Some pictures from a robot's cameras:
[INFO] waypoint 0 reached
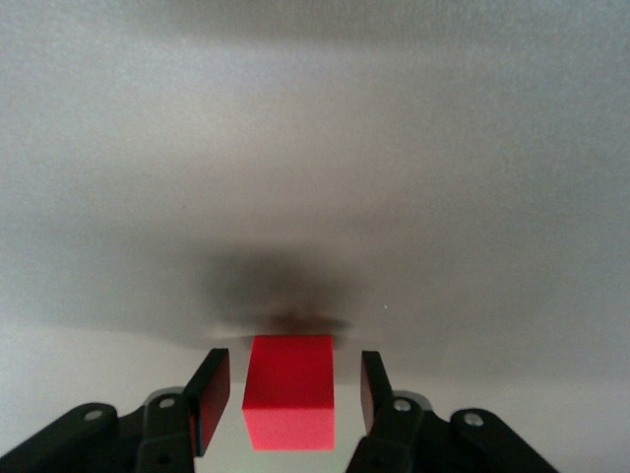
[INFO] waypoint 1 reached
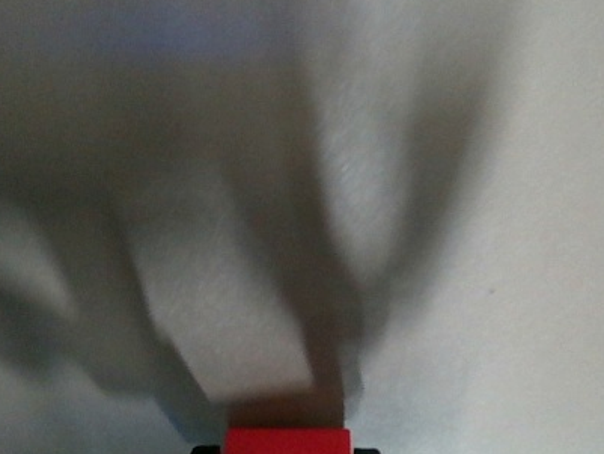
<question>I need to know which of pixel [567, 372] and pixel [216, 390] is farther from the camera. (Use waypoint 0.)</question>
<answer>Pixel [567, 372]</answer>
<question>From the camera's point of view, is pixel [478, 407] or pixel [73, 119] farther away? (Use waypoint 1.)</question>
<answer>Pixel [478, 407]</answer>
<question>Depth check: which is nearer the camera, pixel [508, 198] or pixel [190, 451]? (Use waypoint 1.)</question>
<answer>Pixel [508, 198]</answer>
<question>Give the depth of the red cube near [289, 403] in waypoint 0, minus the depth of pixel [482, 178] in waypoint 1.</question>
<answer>0.021m</answer>
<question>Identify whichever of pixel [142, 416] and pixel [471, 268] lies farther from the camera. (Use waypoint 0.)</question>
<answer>Pixel [471, 268]</answer>
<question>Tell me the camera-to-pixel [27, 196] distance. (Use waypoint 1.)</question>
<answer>Approx. 0.114m</answer>
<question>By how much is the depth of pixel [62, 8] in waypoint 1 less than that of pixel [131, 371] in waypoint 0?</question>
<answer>0.088m</answer>
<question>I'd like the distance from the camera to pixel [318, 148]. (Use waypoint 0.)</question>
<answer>Approx. 0.114m</answer>
